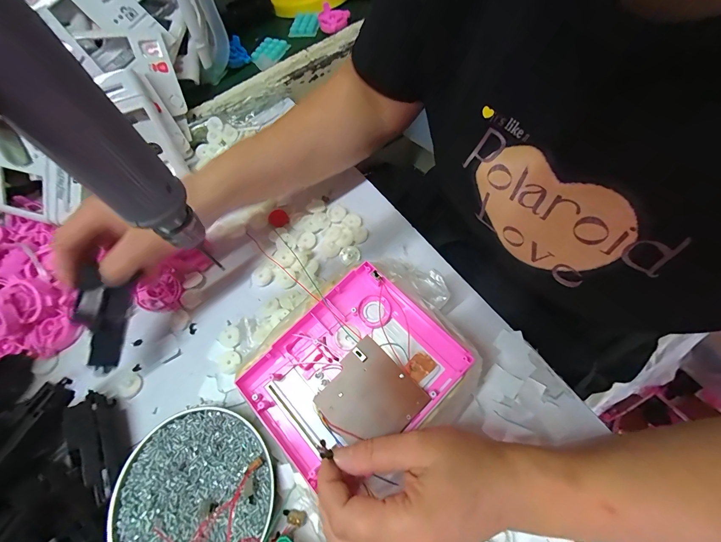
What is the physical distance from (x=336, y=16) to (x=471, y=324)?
55.8cm

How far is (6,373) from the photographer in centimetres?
32.7

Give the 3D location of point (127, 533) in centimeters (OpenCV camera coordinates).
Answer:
(-19.0, 21.4, 26.2)

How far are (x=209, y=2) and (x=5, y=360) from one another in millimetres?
504

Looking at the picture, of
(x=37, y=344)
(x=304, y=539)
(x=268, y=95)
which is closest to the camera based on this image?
(x=304, y=539)

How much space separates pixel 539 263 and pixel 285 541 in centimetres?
28.3

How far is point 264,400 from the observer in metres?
0.283

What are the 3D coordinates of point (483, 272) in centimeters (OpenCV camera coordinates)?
(13.8, 0.1, 35.8)

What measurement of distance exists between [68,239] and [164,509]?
23.3 centimetres

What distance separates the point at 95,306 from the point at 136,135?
20.1 centimetres

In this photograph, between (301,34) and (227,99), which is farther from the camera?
(301,34)

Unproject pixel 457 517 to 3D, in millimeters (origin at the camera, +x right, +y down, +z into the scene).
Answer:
(54, 136, 178)

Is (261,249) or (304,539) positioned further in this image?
(261,249)

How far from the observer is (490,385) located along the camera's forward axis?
0.300 metres

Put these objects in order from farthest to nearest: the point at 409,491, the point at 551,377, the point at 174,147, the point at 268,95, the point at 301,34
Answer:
the point at 301,34, the point at 268,95, the point at 174,147, the point at 551,377, the point at 409,491

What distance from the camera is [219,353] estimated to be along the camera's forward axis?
13.24 inches

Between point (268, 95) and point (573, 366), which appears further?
point (268, 95)

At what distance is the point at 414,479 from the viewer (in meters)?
0.192

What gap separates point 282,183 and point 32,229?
350 mm

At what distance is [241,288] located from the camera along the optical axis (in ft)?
1.199

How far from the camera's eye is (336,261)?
1.217ft

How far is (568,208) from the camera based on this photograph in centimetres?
19.9

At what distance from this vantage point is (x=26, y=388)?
13.18 inches
